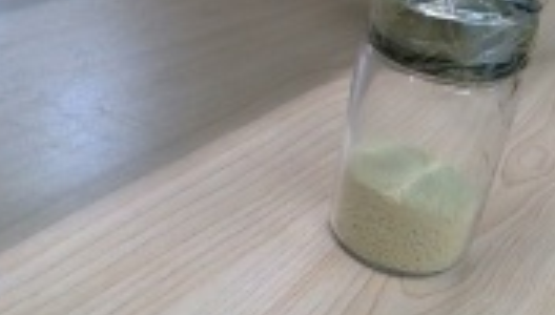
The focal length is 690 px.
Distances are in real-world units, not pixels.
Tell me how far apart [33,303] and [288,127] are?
0.628 ft

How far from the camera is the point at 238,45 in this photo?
505 millimetres

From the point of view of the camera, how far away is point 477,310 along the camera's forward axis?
1.001ft

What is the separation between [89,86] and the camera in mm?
429

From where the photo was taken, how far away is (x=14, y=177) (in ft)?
1.121

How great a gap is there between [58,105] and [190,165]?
0.322ft

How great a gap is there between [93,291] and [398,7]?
17.2 centimetres

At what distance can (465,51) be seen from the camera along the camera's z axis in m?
0.280

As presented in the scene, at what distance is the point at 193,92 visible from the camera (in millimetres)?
439

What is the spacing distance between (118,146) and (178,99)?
0.216 feet

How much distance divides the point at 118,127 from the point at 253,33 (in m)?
0.175

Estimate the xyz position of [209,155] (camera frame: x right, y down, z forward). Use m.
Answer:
(-0.038, -0.001, 0.379)

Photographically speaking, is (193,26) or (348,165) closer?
(348,165)

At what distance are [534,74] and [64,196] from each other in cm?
36.2

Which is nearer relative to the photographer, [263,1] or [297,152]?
[297,152]

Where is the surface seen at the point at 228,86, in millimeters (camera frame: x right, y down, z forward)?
(-33, -47, 450)

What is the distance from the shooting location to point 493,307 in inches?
12.11

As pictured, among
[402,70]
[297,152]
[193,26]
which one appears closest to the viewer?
[402,70]

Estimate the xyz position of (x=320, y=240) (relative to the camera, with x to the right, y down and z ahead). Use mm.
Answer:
(20, 39, 331)

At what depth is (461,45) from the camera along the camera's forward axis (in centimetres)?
27.9

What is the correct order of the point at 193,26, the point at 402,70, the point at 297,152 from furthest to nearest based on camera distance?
the point at 193,26 > the point at 297,152 > the point at 402,70

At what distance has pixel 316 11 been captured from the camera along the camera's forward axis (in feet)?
1.914

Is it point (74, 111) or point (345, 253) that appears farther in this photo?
point (74, 111)
